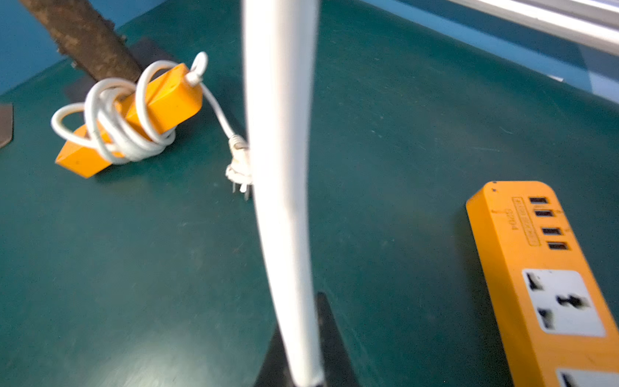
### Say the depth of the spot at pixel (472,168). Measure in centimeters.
~24.7 cm

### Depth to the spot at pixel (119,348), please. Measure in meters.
~0.206 m

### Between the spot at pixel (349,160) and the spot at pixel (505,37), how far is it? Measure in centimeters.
~24.8 cm

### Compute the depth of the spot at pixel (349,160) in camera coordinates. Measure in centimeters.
~26.4 cm

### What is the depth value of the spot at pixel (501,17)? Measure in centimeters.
~24.8 cm

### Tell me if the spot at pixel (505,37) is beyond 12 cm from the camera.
yes

